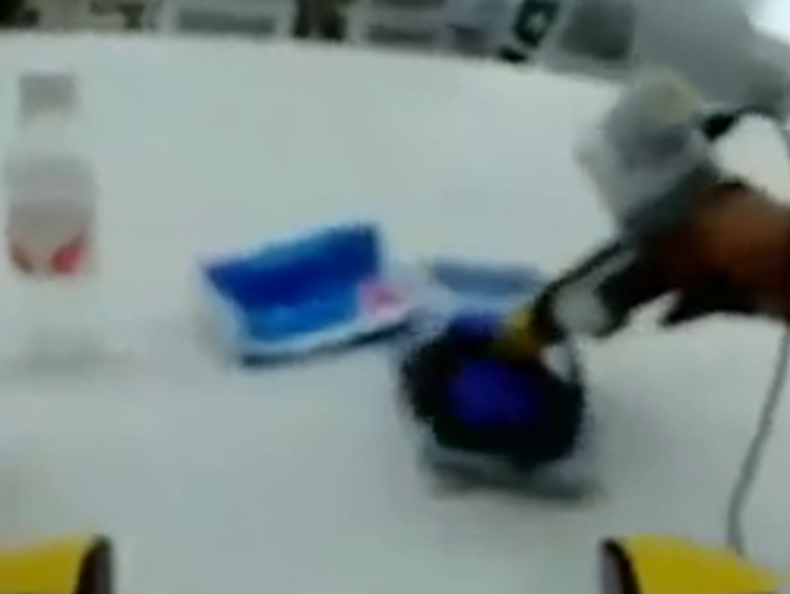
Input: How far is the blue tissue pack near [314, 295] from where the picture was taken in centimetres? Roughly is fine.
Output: 46 centimeters
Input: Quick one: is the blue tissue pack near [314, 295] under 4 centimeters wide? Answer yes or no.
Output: No
